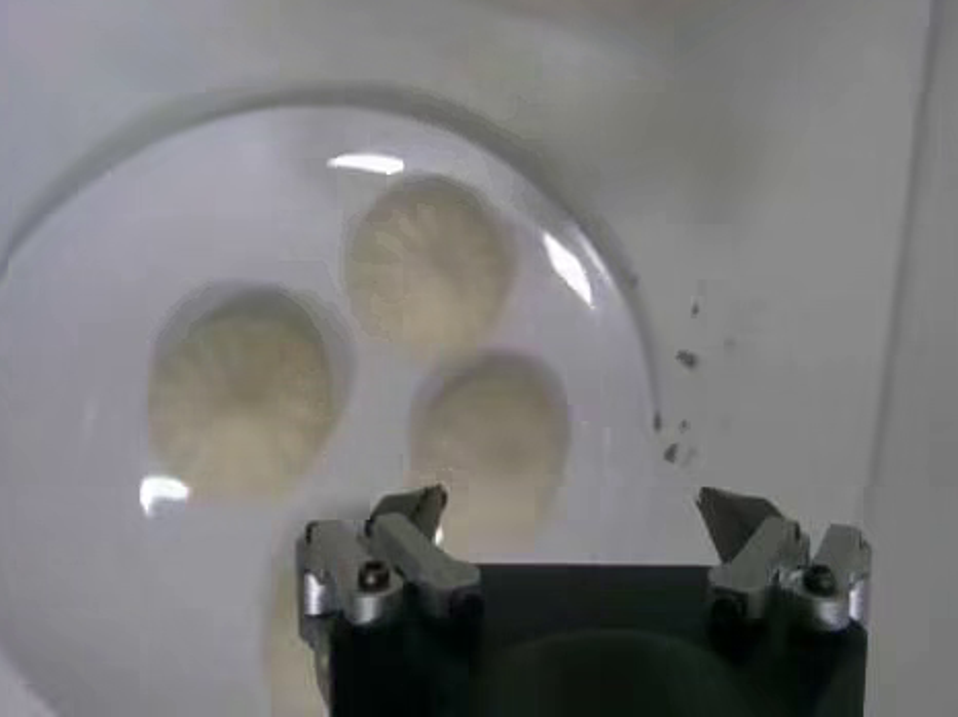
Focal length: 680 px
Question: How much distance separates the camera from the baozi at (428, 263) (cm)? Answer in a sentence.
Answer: The baozi at (428, 263) sits 33.5 cm from the camera.

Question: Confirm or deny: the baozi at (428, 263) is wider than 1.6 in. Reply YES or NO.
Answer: YES

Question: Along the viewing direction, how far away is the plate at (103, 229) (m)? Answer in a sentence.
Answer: The distance from the camera to the plate at (103, 229) is 0.284 m.

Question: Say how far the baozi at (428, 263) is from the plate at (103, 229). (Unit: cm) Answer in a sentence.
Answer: The real-world distance between the baozi at (428, 263) and the plate at (103, 229) is approximately 14.0 cm.

